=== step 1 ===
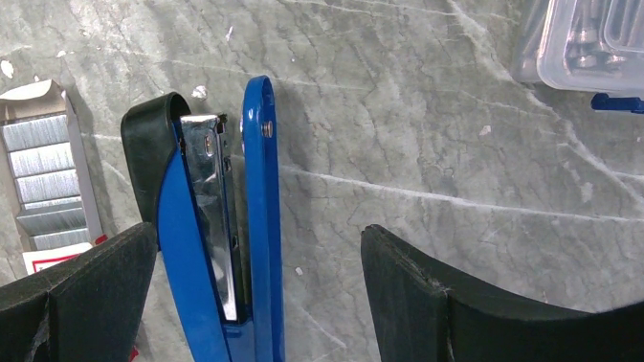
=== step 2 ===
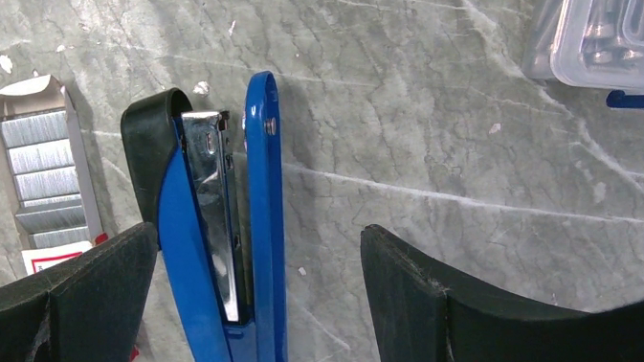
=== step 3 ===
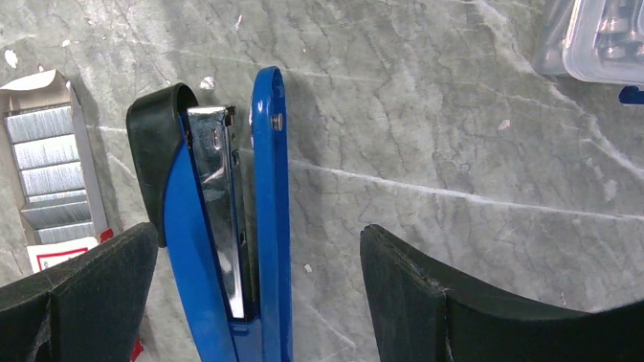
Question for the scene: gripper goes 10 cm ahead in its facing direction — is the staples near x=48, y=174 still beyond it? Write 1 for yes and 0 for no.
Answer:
0
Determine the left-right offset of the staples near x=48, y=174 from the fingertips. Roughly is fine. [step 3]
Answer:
The left/right displacement of the staples near x=48, y=174 relative to the tool tip is 10 cm to the left.
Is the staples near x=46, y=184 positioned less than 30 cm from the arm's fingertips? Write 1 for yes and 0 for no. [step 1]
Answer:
1
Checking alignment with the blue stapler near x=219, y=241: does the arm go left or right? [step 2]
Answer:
With the gripper as reference, the blue stapler near x=219, y=241 sits to the left.
